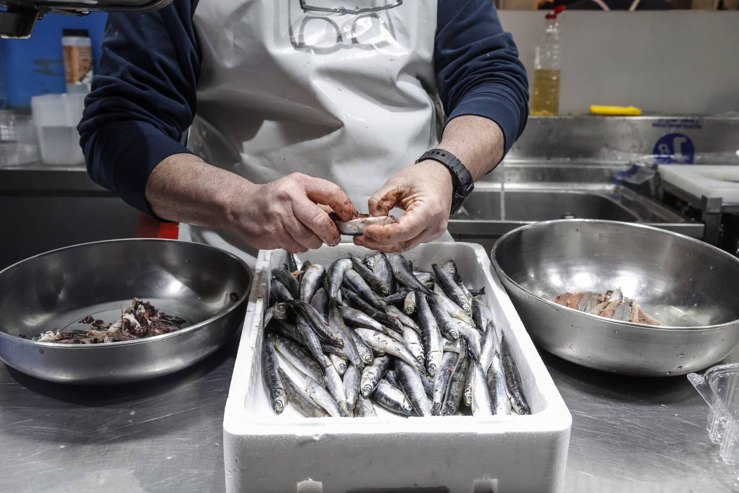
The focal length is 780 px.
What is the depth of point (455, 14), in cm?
111.9
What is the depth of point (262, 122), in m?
1.099
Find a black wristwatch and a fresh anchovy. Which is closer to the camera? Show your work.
Black wristwatch: pixel (456, 174), depth ≈ 94.7 cm
Fresh anchovy: pixel (429, 335), depth ≈ 84.3 cm
Comparison: 84.3 < 94.7
Closer: fresh anchovy
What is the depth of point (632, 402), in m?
0.823
